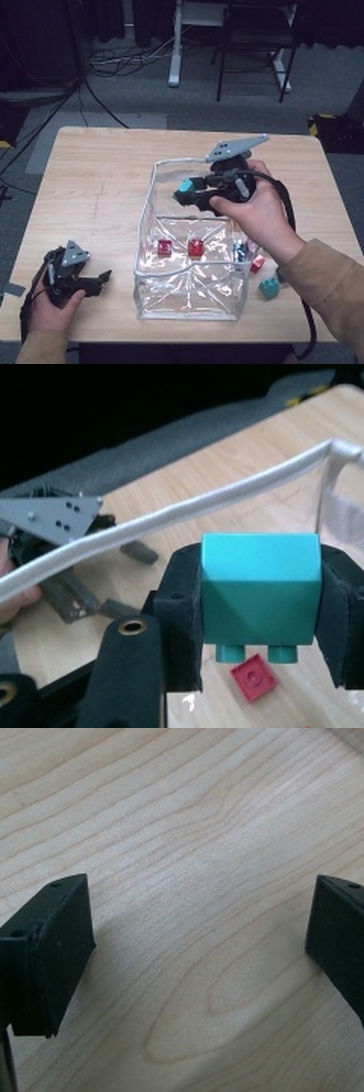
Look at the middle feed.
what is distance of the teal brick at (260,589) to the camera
8.1 cm
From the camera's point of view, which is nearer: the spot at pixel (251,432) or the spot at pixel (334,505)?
The spot at pixel (334,505)
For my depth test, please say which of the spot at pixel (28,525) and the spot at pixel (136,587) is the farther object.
The spot at pixel (136,587)
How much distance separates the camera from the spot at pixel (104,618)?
37.3 cm
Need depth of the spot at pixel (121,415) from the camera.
131.8 cm
